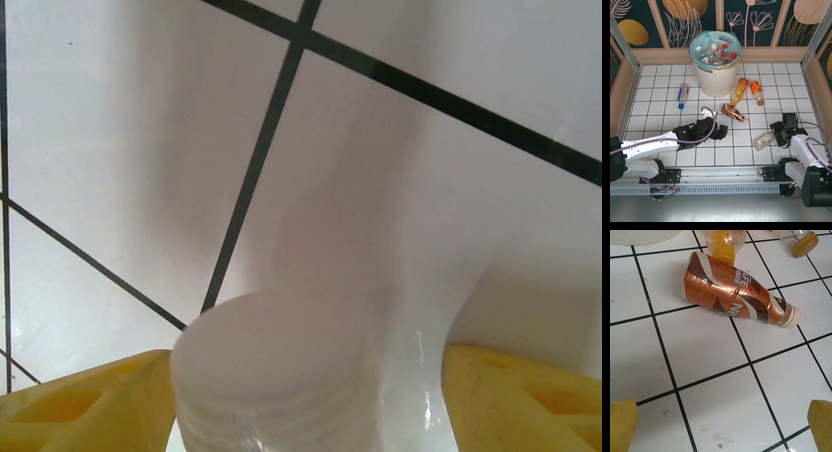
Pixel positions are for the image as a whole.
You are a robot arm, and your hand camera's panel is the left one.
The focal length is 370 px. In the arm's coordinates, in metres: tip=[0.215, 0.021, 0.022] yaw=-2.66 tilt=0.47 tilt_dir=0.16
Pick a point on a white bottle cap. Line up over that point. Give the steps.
White bottle cap: pixel (273, 358)
Where the gripper would land: (311, 363)
Offset right in the picture ~ -0.011 m
Offset up in the picture ~ -0.001 m
Picture right, in the arm's axes = (cos(yaw), sin(yaw)) = (cos(-2.66), sin(-2.66)) = (-0.886, -0.463)
Picture up, in the arm's axes = (-sin(yaw), cos(yaw)) = (0.463, -0.886)
Move = offset right * picture right + offset up * picture up = -0.011 * (-0.886, -0.463) + (-0.001) * (0.463, -0.886) = (0.009, 0.006) m
New position = tip + move = (0.215, 0.021) + (0.009, 0.006) = (0.224, 0.027) m
Length of the move = sqrt(0.009**2 + 0.006**2) = 0.011 m
Lined up before the move (within 0.02 m)? 0.011 < 0.02, so yes
